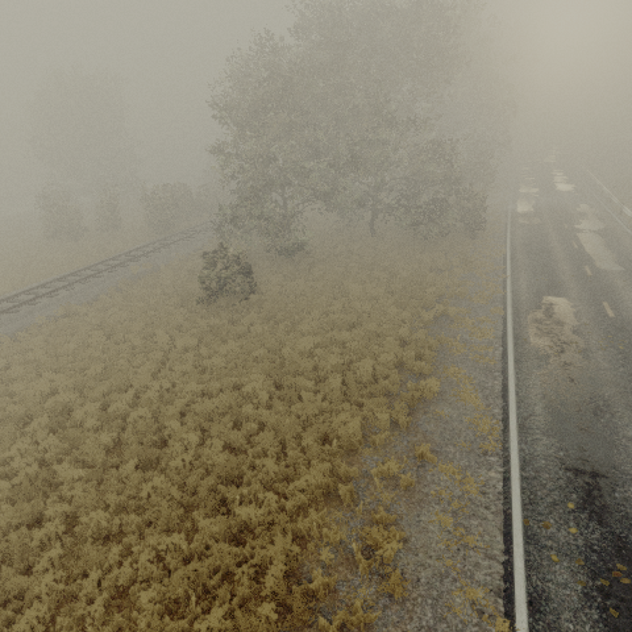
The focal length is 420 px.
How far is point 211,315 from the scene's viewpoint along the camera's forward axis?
63.4 feet

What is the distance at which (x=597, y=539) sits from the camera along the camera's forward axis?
27.1 ft

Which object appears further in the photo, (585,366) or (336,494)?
(585,366)

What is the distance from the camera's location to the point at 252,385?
13210mm

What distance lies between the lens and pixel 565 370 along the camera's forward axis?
1358 centimetres

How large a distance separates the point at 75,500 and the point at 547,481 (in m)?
10.9

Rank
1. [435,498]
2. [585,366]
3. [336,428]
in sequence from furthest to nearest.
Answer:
[585,366]
[336,428]
[435,498]

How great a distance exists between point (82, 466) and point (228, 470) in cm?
427

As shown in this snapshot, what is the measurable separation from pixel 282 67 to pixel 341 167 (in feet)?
19.1

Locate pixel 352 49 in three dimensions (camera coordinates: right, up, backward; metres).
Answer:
(1.86, 13.92, -21.91)

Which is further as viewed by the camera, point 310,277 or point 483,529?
point 310,277

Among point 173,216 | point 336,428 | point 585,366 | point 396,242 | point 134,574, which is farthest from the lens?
point 173,216

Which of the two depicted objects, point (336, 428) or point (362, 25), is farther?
point (362, 25)

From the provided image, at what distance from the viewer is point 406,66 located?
79.9 feet

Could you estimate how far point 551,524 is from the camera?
28.3 feet

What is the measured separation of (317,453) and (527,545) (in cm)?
494

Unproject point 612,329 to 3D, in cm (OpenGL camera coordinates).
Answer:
(1090, -50, -1583)

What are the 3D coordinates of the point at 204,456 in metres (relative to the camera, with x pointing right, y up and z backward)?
(-2.94, -3.69, -11.05)

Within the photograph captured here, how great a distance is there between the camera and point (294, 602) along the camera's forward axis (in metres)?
7.02

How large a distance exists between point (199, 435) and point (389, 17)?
2318 cm

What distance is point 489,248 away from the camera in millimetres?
27233

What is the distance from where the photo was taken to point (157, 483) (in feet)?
31.8
